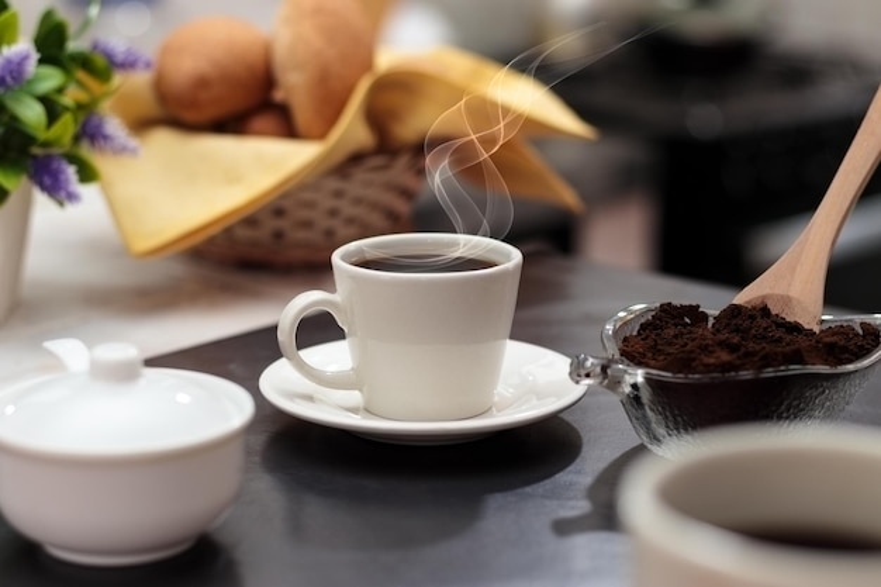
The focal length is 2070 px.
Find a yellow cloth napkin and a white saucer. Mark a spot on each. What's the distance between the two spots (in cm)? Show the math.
Yellow cloth napkin: at (370, 118), depth ≈ 133.4 cm
White saucer: at (510, 406), depth ≈ 106.3 cm
Difference in the image plane ≈ 18.8 cm
Depth difference = 133.4 - 106.3 = 27.1 cm
Distance = √(difference in the image plane² + depth difference²) = √(18.8² + 27.1²) = 33.0 cm
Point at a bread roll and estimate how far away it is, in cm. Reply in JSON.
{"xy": [213, 69], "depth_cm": 131.5}
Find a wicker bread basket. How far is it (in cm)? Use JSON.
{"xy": [324, 213], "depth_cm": 132.7}
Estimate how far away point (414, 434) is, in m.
1.005
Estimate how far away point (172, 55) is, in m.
1.348
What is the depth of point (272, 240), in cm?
134.1
